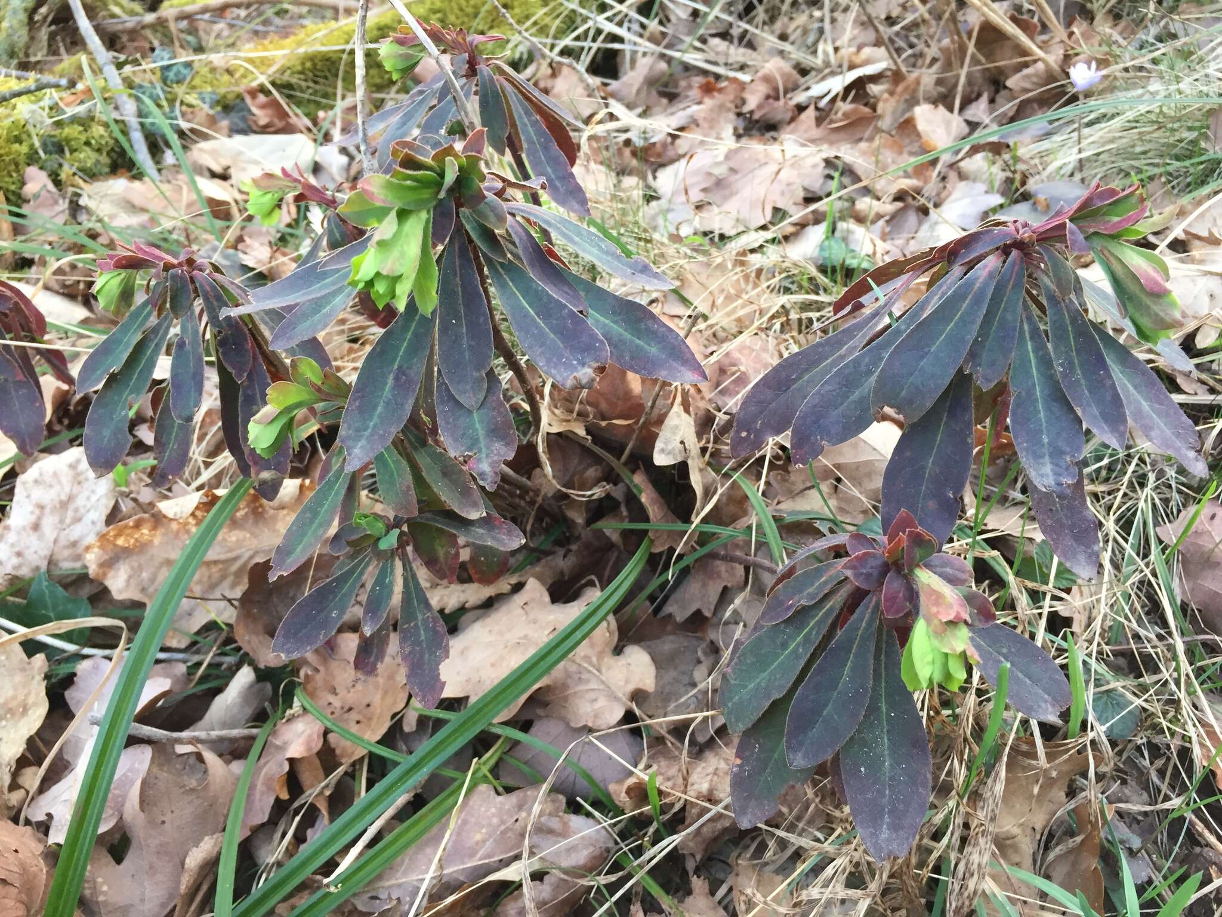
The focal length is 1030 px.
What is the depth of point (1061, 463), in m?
0.272
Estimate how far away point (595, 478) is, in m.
0.429
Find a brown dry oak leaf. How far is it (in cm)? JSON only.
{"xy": [165, 542], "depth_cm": 43.5}
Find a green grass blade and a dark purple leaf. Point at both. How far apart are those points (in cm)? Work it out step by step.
Green grass blade: pixel (1076, 689), depth ≈ 30.1 cm
Dark purple leaf: pixel (888, 760), depth ≈ 28.3 cm
Offset across the image ≈ 6.2 cm
Depth offset = 30.1 − 28.3 = 1.8 cm
Total distance = √(offset across the image² + depth offset²) = √(6.2² + 1.8²) = 6.5 cm
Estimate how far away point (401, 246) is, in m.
0.257
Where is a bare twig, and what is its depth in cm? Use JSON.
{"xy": [182, 736], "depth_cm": 39.0}
